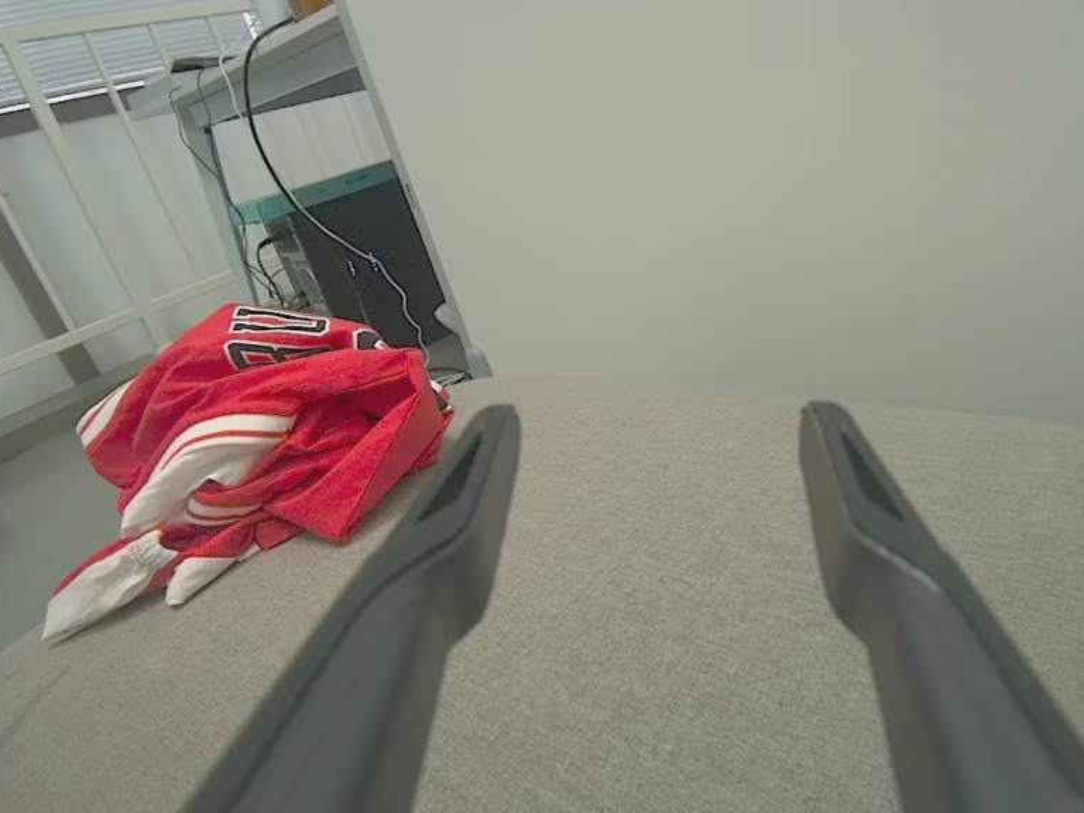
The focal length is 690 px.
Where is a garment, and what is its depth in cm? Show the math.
Pixel: (280, 415)
Endpoints: (177, 341), (258, 550)
Size in the image = sqrt((258 - 177)**2 + (550 - 341)**2) = 224 px
Actual size ~ 13.6 cm
Distance from the camera = focal length * actual size / size in the image = 690 * 13.6 / 224 = 41.9 cm
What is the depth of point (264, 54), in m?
1.086
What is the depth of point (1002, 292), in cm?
58.4
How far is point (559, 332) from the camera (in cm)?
93.4
